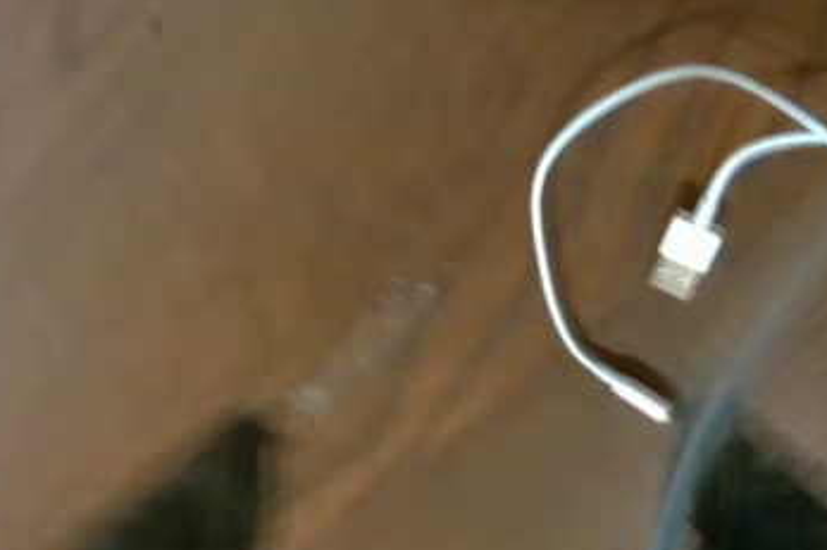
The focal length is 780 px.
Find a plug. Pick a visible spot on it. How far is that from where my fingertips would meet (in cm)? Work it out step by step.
Where the fingertips would meet: at (458, 475), depth ≈ 9.5 cm
Plug: at (692, 241), depth ≈ 22.7 cm
Ahead = object depth − fingertip depth = 22.7 − 9.5 = 13.2 cm
Right of the fingertips ≈ 6.8 cm
Down from the fingertips ≈ -2.0 cm
Distance = √(ahead² + right² + down²) = √(13.2² + 6.8² + (-2.0)²) = 15.0 cm
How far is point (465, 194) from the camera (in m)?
0.27
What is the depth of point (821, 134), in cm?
21.1
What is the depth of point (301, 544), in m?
0.30
